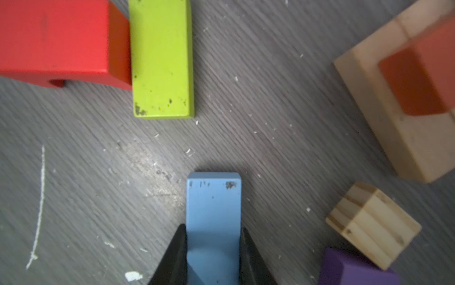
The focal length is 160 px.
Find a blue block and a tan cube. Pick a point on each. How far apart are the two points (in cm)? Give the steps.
Blue block: pixel (213, 210), depth ≈ 7.9 cm
Tan cube: pixel (371, 227), depth ≈ 8.2 cm
Difference across the image ≈ 8.3 cm
Depth difference = 8.2 - 7.9 = 0.3 cm
Straight-line distance = √(difference across the image² + depth difference²) = √(8.3² + 0.3²) = 8.3 cm
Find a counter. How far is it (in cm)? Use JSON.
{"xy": [246, 99], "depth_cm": 9.6}
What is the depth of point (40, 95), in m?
0.101
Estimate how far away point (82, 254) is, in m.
0.105
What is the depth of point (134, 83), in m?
0.083
